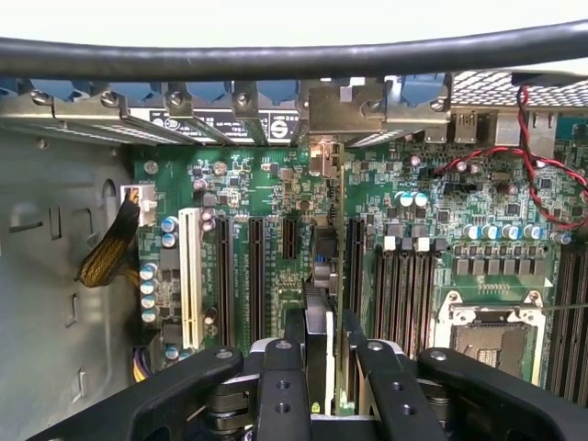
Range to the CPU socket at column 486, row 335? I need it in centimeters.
The camera is 24.1 cm from the CPU socket at column 486, row 335.
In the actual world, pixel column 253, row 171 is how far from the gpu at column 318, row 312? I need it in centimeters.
It comes to 11.0 cm.
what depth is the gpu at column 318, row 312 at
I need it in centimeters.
14.4 cm from the camera.
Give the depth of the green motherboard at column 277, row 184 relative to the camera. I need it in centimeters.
The depth is 22.5 cm.
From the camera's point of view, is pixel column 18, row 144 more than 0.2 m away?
no
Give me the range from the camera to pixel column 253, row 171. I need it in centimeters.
The camera is 22.3 cm from pixel column 253, row 171.
